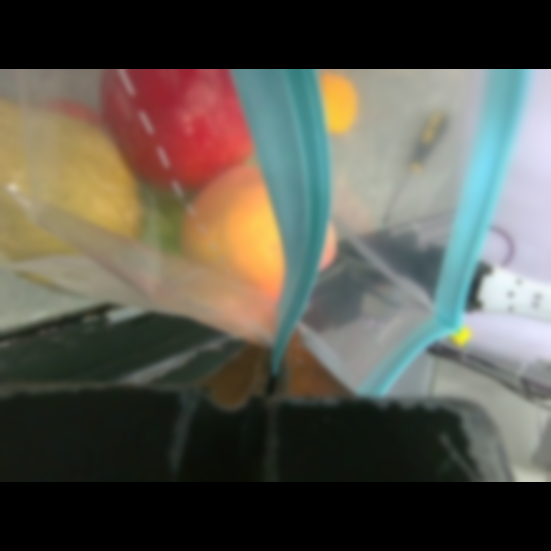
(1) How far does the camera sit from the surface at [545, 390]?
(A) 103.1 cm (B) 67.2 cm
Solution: B
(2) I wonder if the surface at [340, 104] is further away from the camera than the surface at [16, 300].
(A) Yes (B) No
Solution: A
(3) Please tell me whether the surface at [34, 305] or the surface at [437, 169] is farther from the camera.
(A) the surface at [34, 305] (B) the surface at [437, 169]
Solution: B
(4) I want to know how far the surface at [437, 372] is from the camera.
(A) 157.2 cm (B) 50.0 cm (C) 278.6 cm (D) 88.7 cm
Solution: D
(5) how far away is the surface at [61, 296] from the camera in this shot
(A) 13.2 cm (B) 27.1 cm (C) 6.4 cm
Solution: B
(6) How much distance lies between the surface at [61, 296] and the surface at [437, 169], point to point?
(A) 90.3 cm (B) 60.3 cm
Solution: B
